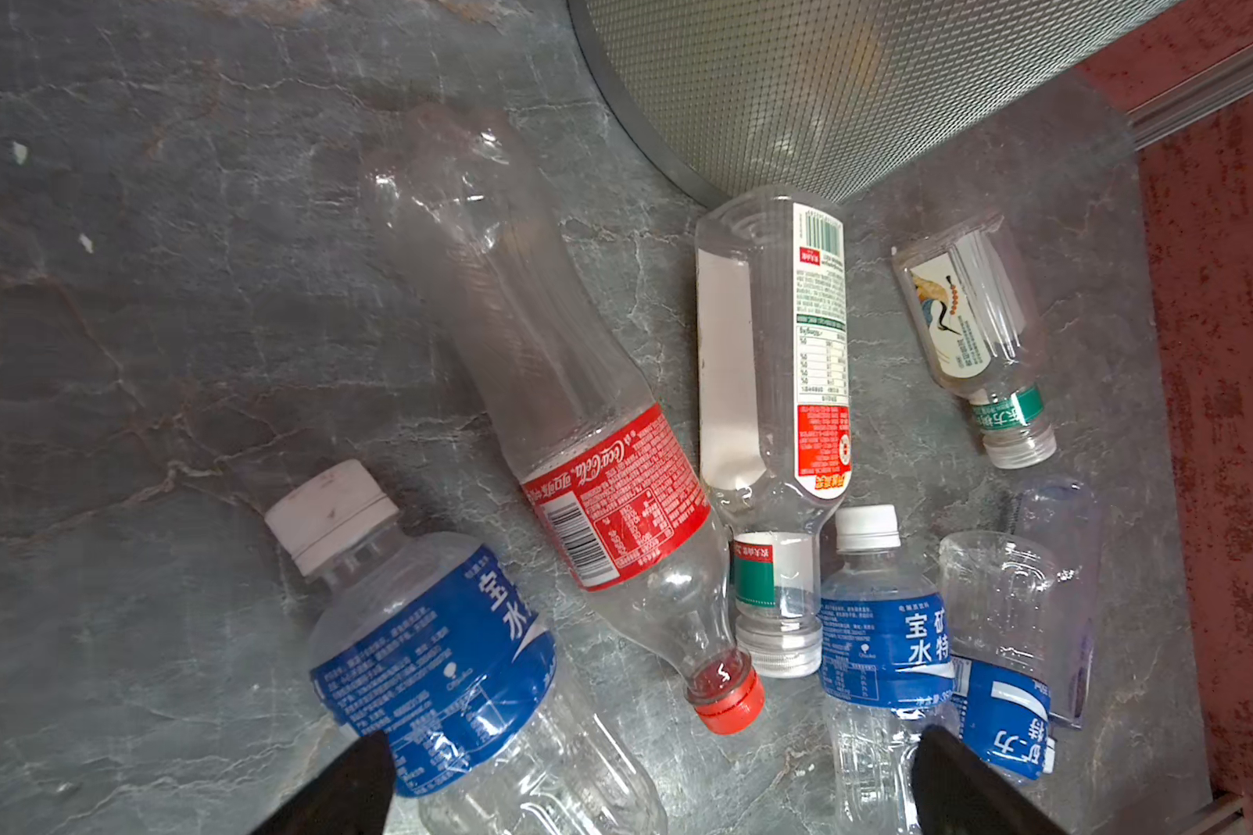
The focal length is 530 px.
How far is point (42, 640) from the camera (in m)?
0.154
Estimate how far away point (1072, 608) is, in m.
0.338
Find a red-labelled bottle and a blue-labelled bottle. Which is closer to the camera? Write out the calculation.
Red-labelled bottle: at (613, 503), depth ≈ 18.5 cm
Blue-labelled bottle: at (437, 650), depth ≈ 14.7 cm
Comparison: 14.7 < 18.5
Answer: blue-labelled bottle
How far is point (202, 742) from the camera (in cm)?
16.9
